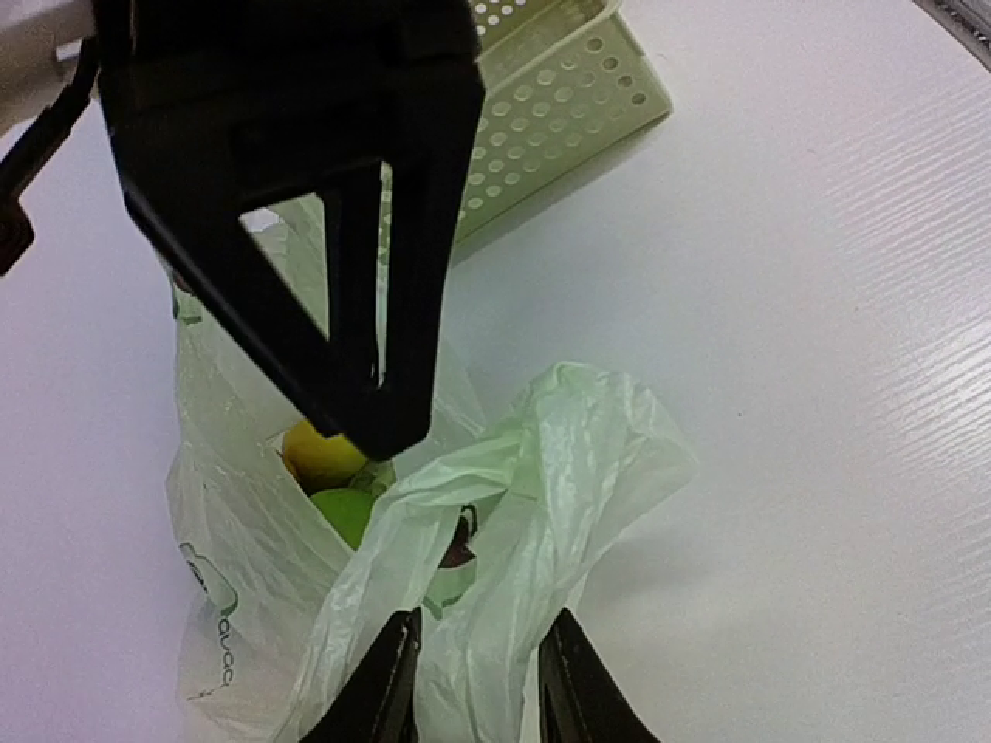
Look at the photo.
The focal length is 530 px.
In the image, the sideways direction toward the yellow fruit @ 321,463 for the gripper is left.
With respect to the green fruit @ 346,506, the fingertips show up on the right side of the frame.
